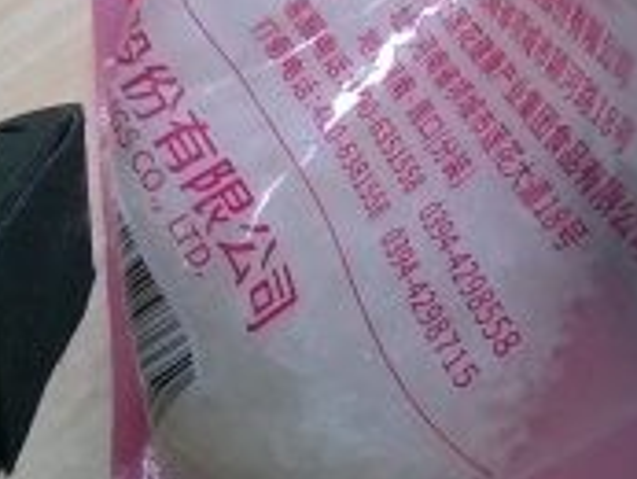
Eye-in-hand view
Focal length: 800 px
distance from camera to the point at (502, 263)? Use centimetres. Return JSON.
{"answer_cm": 7.6}
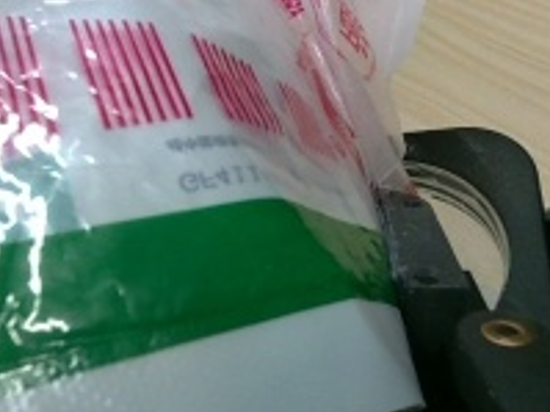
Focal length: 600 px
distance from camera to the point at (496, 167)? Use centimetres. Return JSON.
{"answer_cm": 13.5}
